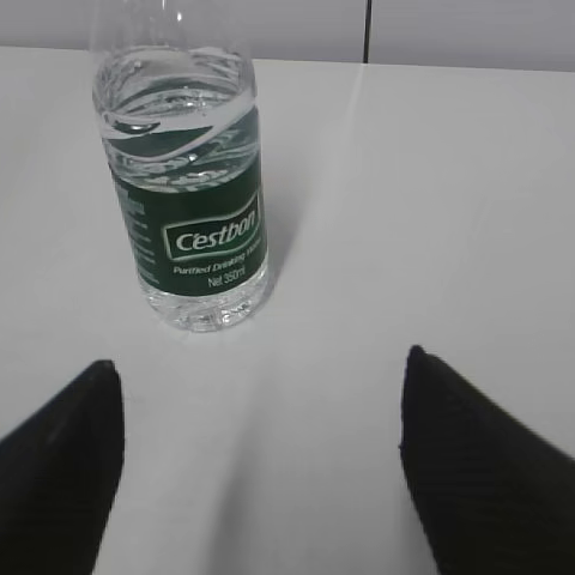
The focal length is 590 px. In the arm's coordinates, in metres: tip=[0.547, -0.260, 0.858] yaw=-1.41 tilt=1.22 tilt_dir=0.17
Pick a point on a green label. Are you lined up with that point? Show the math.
Green label: at (206, 240)
Spot straight below the gripper: (270, 568)
Offset right in the picture ≈ -0.021 m
Offset up in the picture ≈ 0.103 m
Picture right, in the arm's axes = (cos(yaw), sin(yaw)) = (cos(-1.41), sin(-1.41)) = (0.160, -0.987)
Picture up, in the arm's axes = (-sin(yaw), cos(yaw)) = (0.987, 0.160)
Move = offset right × picture right + offset up × picture up = -0.021 × (0.160, -0.987) + 0.103 × (0.987, 0.160) = (0.098, 0.037) m
Target = tip + move = (0.547, -0.260) + (0.098, 0.037) = (0.645, -0.223) m
Distance to move = √(0.098² + 0.037²) = 0.105 m
Lined up (within 0.02 m)? 0.105 ≥ 0.02, so no
